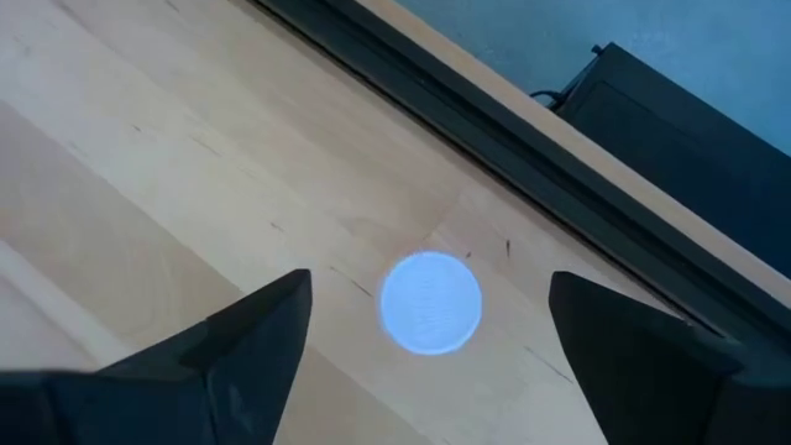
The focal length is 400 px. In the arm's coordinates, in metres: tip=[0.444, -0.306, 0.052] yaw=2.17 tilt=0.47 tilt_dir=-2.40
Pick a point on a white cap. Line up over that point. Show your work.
White cap: pixel (429, 297)
Where the gripper would land: (434, 286)
Error right in the image ≈ -0.002 m
Error up in the image ≈ -0.002 m
Image right, in the arm's axes = (cos(yaw), sin(yaw)) = (cos(2.17), sin(2.17)) = (-0.564, 0.826)
Image up, in the arm's axes = (-sin(yaw), cos(yaw)) = (-0.826, -0.564)
Move = error right * image right + error up * image up = -0.002 * (-0.564, 0.826) + (-0.002) * (-0.826, -0.564) = (0.003, -0.001) m
Goal = tip + move = (0.444, -0.306) + (0.003, -0.001) = (0.447, -0.307) m
Distance to move = sqrt(0.003^2 + (-0.001)^2) = 0.003 m
Lined up before the move (within 0.02 m)? 0.003 < 0.02, so yes
